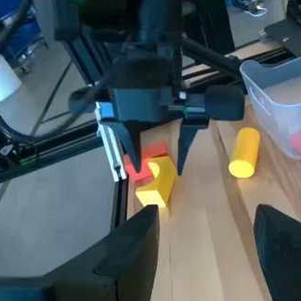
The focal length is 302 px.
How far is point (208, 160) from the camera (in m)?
0.40
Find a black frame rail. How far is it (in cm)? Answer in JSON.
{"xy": [55, 147], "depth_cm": 54.2}
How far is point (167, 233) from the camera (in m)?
0.34
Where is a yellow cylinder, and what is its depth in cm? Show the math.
Location: (244, 151)
Endpoints: (232, 151), (257, 154)
Apparent size = √((257 - 232)² + (154 - 151)²) = 25 px
Real size ≈ 2.9 cm
Distance = focal length · real size / apparent size = 302 · 2.9 / 25 = 35.0 cm
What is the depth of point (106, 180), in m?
1.89
